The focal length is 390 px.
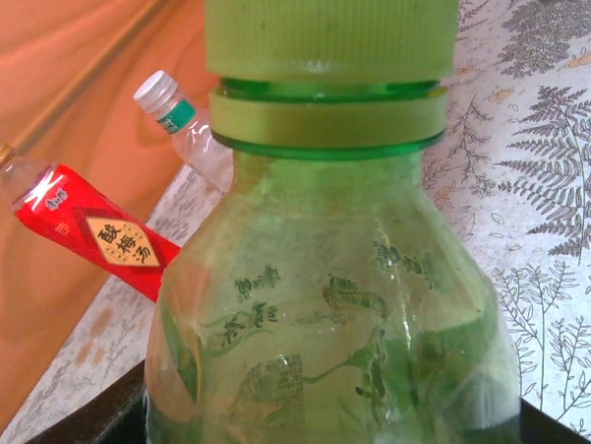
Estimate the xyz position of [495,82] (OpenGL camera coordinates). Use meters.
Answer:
(0.175, 0.123, -0.332)

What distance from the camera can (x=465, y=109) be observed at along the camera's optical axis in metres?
0.333

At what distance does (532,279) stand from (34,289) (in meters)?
0.583

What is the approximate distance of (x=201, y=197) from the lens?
0.531 meters

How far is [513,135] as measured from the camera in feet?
0.941

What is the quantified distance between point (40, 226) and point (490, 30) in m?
0.449

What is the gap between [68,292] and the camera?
0.553 m

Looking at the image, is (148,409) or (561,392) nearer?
(148,409)

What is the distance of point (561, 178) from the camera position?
0.244 metres

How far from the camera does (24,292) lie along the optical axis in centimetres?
51.5

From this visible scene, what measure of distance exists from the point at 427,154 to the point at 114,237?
0.279 m

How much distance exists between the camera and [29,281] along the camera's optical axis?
1.704 ft

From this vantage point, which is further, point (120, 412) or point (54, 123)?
point (54, 123)

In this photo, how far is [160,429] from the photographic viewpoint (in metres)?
0.067

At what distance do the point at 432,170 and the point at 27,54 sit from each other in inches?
21.49

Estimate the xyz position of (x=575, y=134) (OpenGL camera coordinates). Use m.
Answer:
(0.191, 0.060, -0.257)

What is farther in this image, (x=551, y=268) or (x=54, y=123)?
(x=54, y=123)

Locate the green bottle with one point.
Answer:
[328, 311]
